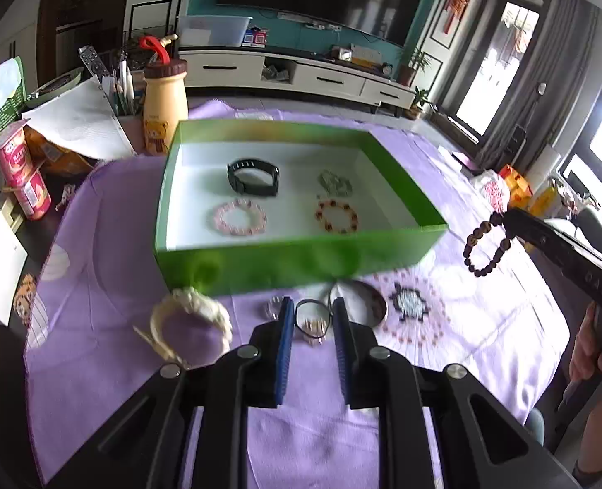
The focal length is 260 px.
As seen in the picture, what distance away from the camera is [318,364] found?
197mm

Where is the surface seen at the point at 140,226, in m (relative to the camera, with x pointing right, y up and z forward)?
(-0.176, 0.018, 0.238)

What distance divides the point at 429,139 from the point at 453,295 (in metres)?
2.29

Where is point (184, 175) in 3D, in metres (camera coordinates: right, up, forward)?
(-0.154, 0.090, 0.302)

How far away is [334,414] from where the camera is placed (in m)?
0.17

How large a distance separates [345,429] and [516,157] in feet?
7.58

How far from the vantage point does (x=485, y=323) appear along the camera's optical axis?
258 millimetres

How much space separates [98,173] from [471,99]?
10.984ft

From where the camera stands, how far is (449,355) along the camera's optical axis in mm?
222

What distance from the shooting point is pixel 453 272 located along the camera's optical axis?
11.99 inches

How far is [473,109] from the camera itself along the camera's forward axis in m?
2.15

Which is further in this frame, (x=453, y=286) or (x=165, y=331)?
(x=453, y=286)

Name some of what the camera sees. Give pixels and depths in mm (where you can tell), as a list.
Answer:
- bead bracelet [240, 218]
- crumpled chain [334, 183]
- cloth-covered worktop [105, 374]
- open box [299, 262]: 203 mm
- bangle [190, 322]
- watch [254, 177]

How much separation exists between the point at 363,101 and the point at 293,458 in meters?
2.29

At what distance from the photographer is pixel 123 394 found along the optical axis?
13.6 centimetres

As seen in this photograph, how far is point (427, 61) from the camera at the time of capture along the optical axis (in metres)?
1.85

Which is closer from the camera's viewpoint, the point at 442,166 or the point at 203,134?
the point at 203,134

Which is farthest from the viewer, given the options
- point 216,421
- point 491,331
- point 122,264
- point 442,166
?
point 442,166
